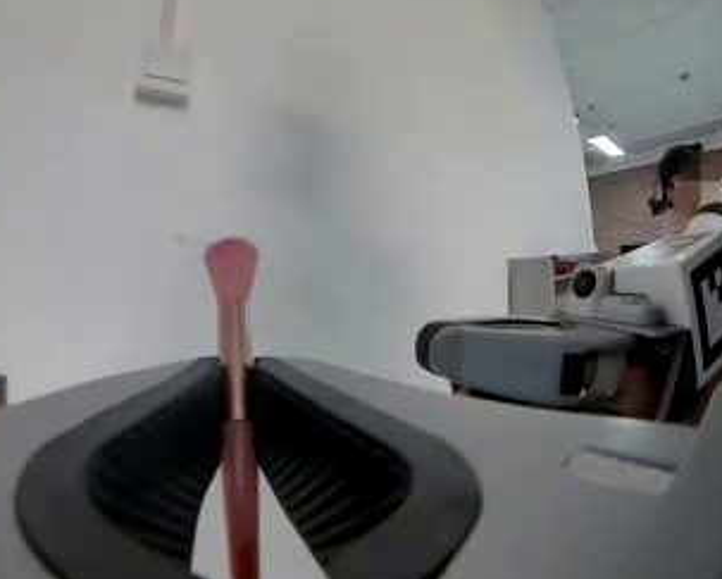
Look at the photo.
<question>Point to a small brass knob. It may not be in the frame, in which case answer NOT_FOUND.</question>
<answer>NOT_FOUND</answer>
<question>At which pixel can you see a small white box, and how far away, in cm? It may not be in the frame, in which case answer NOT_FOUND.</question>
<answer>(167, 82), 42.0 cm</answer>
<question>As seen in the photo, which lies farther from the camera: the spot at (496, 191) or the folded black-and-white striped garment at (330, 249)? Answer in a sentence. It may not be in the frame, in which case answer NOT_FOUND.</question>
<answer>NOT_FOUND</answer>
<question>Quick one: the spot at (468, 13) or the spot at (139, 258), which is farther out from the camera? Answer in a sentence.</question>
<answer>Of the spot at (139, 258) and the spot at (468, 13), the one farther from the camera is the spot at (468, 13).</answer>
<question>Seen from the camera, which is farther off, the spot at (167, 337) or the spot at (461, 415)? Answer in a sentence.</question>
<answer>Of the pair the spot at (167, 337) and the spot at (461, 415), the one farther out is the spot at (167, 337).</answer>
